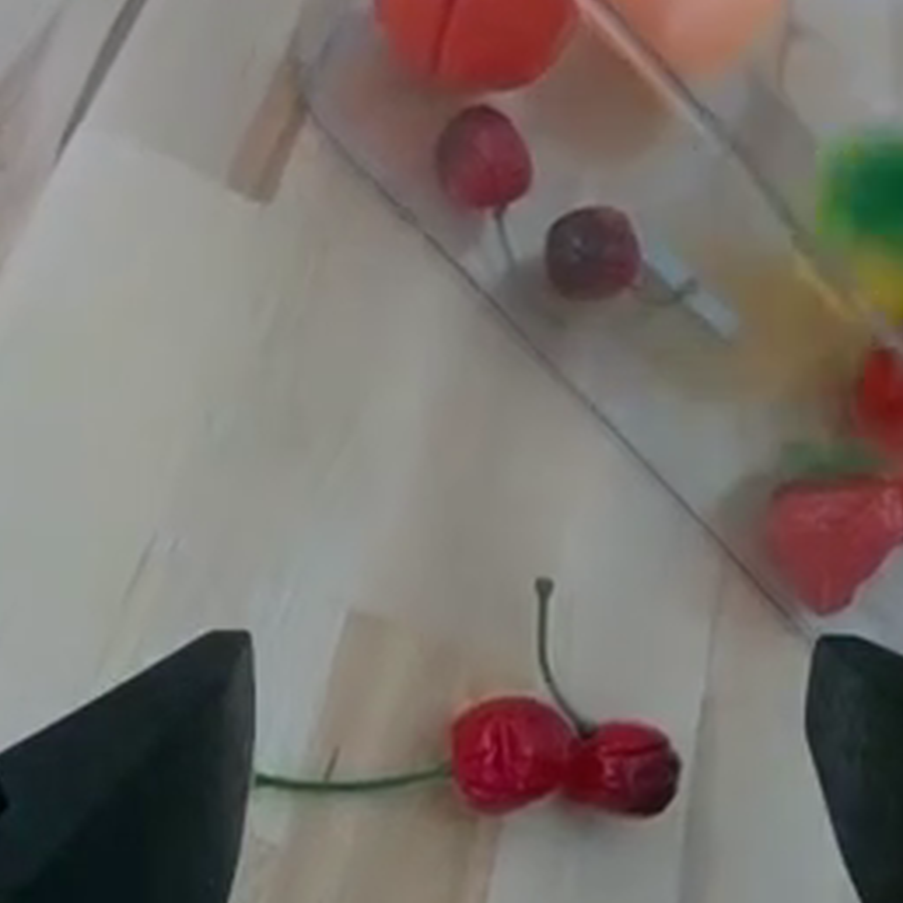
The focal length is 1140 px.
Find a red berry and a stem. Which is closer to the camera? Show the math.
Red berry: at (512, 736), depth ≈ 21.7 cm
Stem: at (544, 582), depth ≈ 25.3 cm
Comparison: 21.7 < 25.3
Answer: red berry
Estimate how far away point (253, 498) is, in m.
0.229
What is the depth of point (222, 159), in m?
0.253
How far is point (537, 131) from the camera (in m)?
0.299
